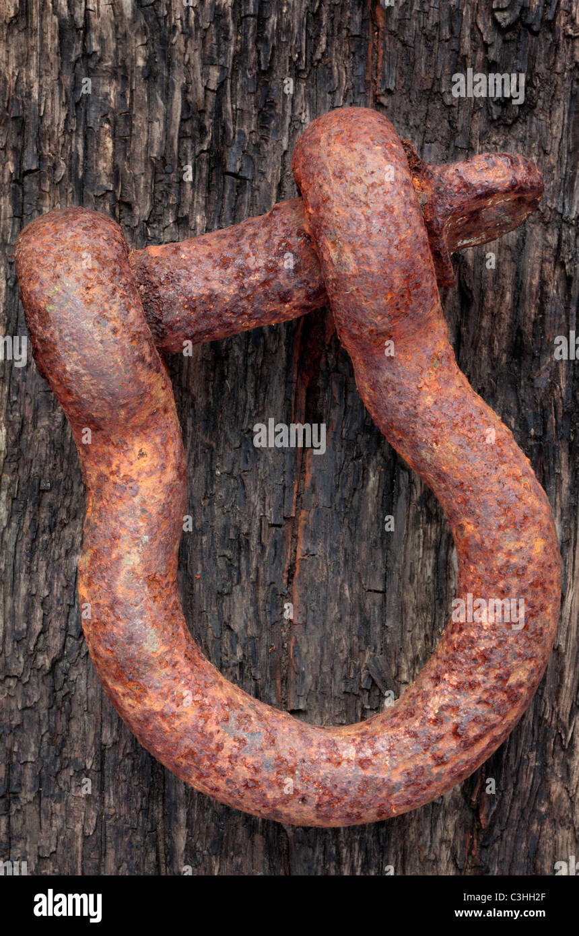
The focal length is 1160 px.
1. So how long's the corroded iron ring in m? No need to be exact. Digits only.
0.12
